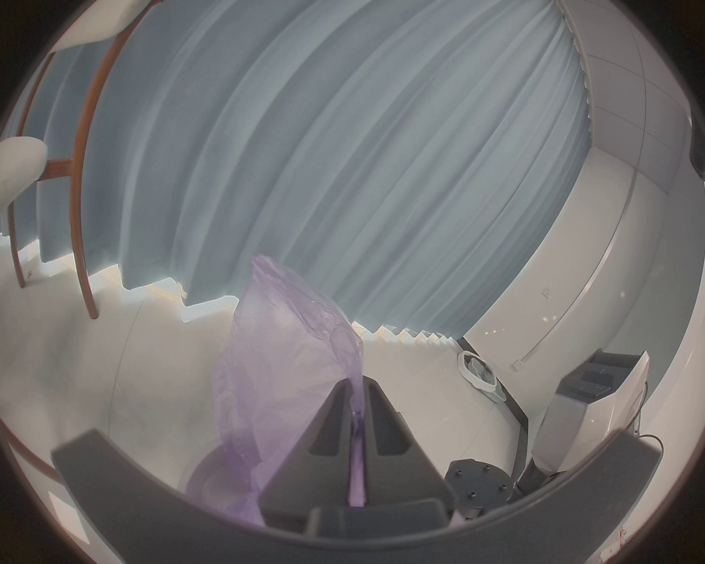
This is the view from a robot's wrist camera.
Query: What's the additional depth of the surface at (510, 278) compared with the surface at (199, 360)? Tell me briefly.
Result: Something like 906 mm.
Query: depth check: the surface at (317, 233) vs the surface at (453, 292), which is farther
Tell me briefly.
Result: Probably the surface at (453, 292).
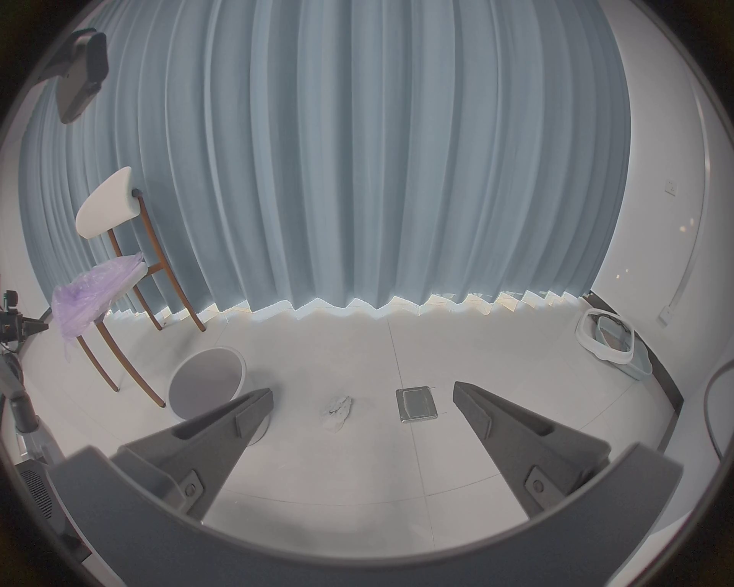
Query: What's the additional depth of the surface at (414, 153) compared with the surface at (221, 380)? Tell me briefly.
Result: Something like 93 mm.
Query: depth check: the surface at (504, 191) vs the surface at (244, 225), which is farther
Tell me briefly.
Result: Probably the surface at (244, 225).
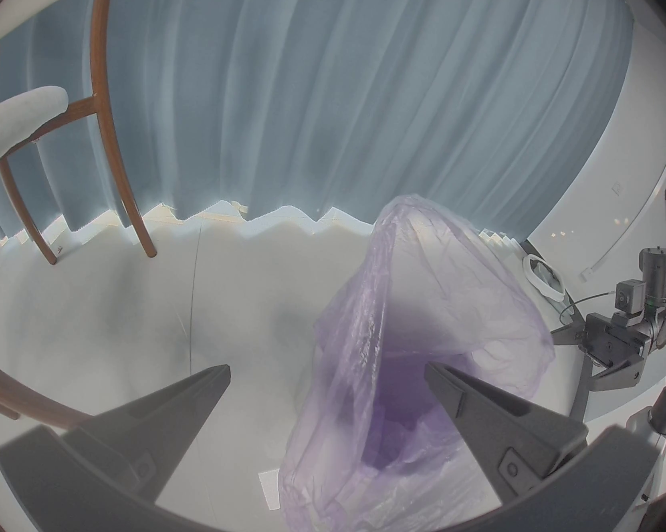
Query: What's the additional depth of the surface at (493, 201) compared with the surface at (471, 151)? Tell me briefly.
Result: Something like 215 mm.
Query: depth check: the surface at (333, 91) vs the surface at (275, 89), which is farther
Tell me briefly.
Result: Probably the surface at (333, 91).
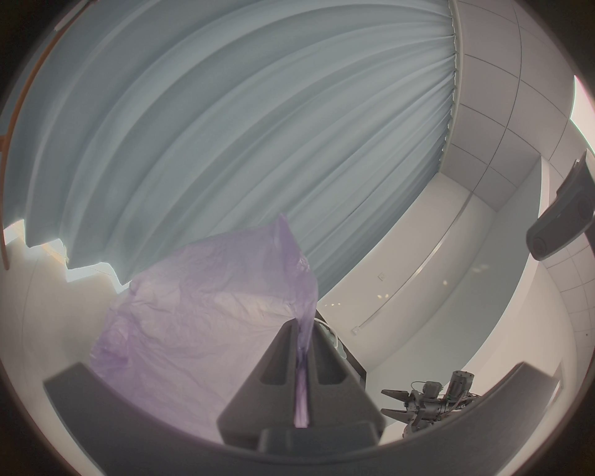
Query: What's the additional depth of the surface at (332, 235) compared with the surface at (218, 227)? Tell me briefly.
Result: Something like 490 mm.
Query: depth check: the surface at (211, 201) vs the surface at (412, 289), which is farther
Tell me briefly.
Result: Probably the surface at (412, 289).
